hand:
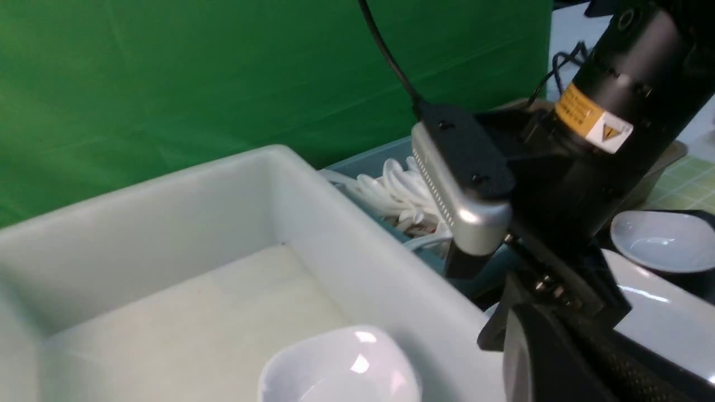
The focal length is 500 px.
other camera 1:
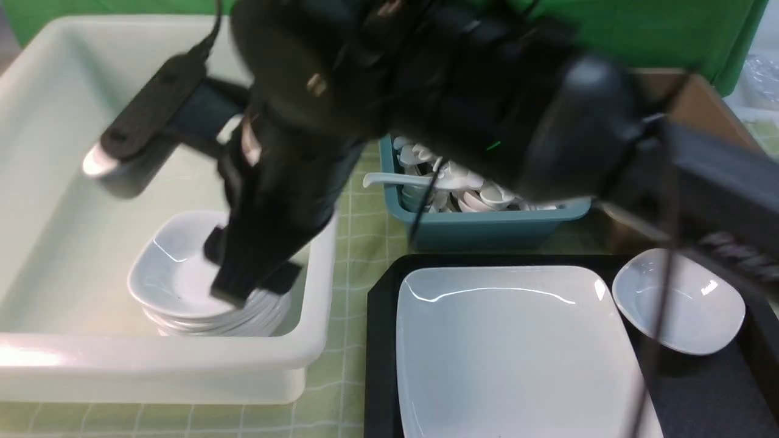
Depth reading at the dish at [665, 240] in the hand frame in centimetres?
68.5 cm

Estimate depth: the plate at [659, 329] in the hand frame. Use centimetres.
56.0 cm

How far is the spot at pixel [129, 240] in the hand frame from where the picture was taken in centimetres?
64.7 cm

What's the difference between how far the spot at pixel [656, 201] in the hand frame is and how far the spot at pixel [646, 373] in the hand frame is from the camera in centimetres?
68.5 cm

